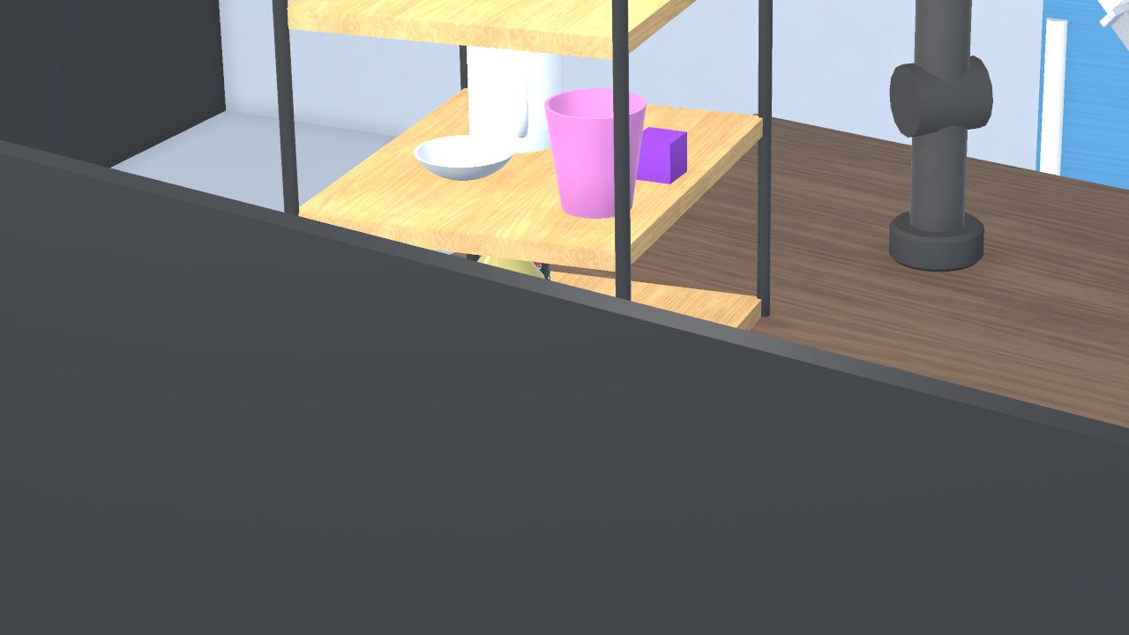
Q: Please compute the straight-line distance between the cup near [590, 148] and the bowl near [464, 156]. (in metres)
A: Around 0.2 m
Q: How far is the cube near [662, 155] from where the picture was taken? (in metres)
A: Around 2.4 m
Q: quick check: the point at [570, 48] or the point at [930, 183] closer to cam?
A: The point at [570, 48]
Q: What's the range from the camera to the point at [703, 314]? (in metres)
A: Around 2.6 m
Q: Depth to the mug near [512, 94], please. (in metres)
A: Around 2.5 m
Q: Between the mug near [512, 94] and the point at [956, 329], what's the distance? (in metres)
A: Around 0.5 m
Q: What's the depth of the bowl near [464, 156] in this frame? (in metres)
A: Around 2.5 m
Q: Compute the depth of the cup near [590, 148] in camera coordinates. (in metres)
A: Around 2.3 m
